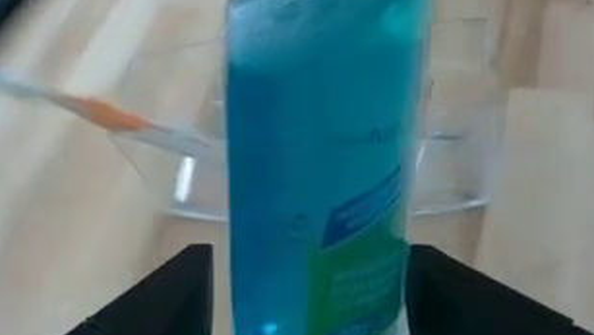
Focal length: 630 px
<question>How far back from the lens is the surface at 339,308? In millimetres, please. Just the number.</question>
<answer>95</answer>
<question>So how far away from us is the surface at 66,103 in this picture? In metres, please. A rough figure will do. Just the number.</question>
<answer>0.28</answer>
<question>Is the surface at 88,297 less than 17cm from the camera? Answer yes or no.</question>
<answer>no</answer>
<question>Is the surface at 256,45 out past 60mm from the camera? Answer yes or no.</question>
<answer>yes</answer>
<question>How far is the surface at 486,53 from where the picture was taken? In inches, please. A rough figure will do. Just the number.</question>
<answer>15</answer>
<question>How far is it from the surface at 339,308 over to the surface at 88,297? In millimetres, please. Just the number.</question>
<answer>284</answer>
